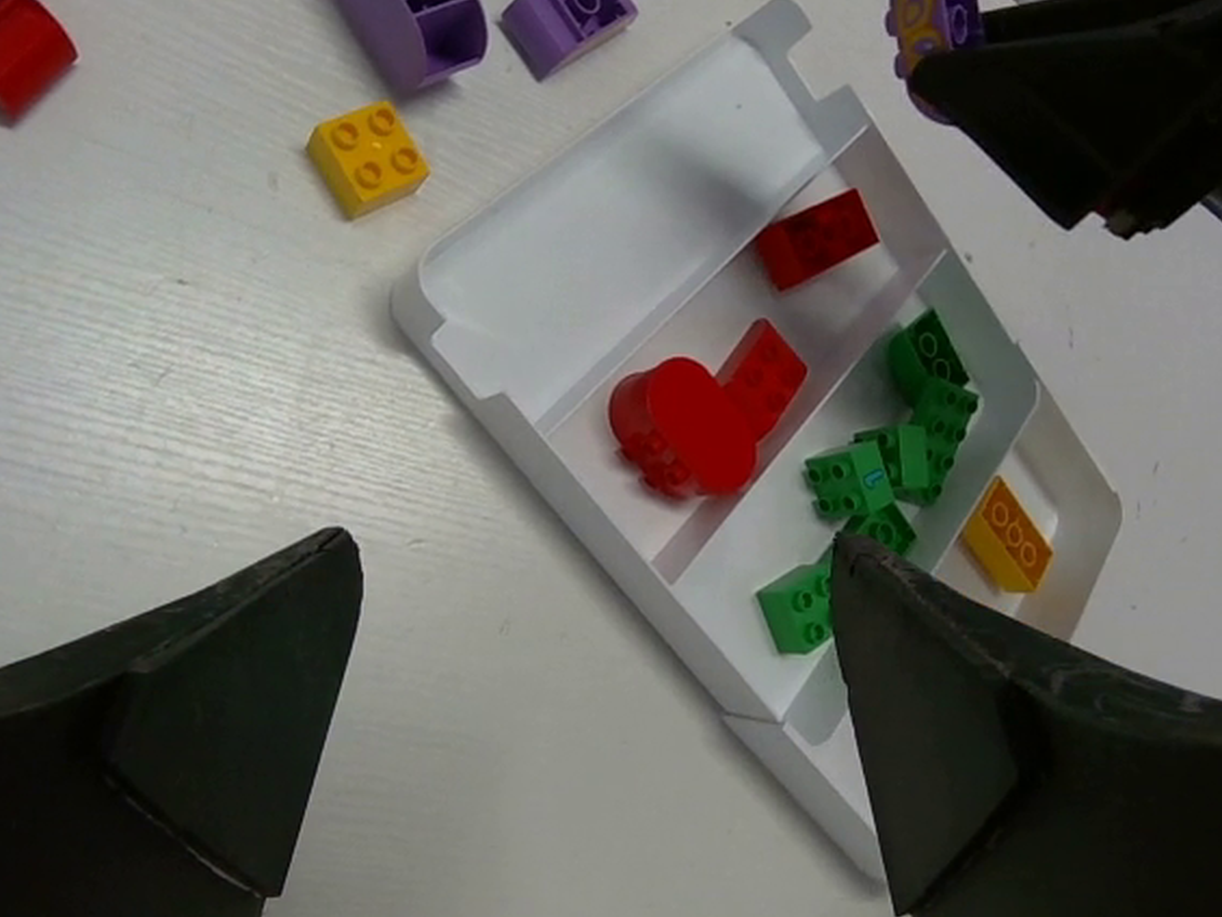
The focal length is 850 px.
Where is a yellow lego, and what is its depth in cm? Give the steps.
Position in the image: (370, 165)
Opposite edges: (328, 182), (407, 133)
Size in the image = sqrt((407 - 328)**2 + (182 - 133)**2) = 93 px
Real size ~ 3.5 cm
Distance = focal length * real size / size in the image = 850 * 3.5 / 93 = 32.0 cm
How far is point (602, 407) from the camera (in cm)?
37.2
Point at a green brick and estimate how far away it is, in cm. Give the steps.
Position in the image: (794, 604)
Opposite edges: (793, 569), (793, 652)
Size in the image = 652 - 569 = 83 px
Real size ~ 3.8 cm
Distance = focal length * real size / size in the image = 850 * 3.8 / 83 = 38.9 cm
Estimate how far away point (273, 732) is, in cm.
11.4
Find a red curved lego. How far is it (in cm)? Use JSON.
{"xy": [5, 46], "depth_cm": 25.8}
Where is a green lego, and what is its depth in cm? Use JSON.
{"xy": [924, 355], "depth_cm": 45.6}
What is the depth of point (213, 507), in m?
0.289
